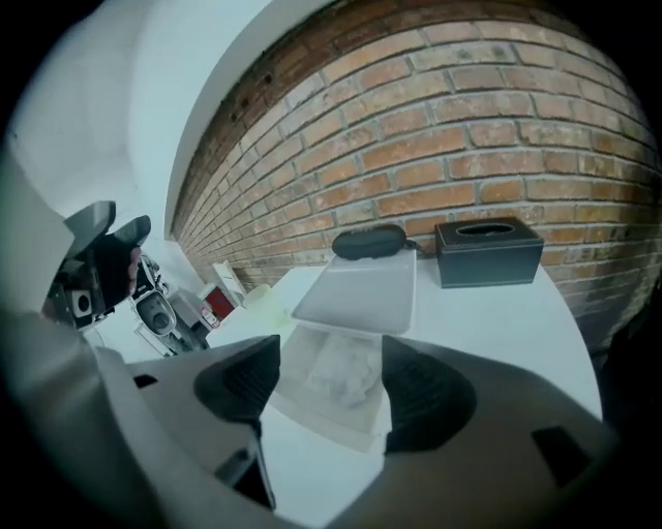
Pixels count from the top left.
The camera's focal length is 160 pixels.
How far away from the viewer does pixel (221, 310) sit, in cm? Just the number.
162.6

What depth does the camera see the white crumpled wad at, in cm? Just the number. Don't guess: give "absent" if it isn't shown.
19.1

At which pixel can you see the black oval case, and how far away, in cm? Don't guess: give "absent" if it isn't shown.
(369, 240), 29.7 cm

